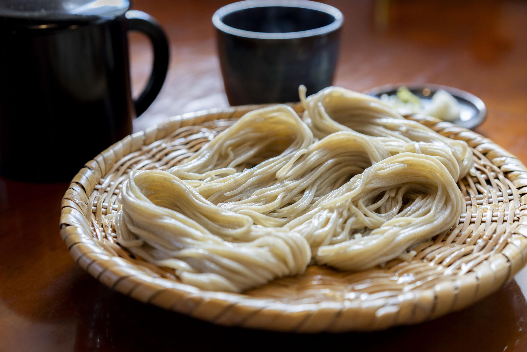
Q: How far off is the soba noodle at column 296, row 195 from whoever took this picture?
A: 34.6 cm
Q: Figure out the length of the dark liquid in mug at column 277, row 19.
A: 7.3 cm
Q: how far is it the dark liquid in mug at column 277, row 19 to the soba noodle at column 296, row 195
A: 17.2 cm
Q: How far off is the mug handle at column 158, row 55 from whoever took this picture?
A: 42.5 cm
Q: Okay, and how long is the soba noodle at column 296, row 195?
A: 16.6 cm
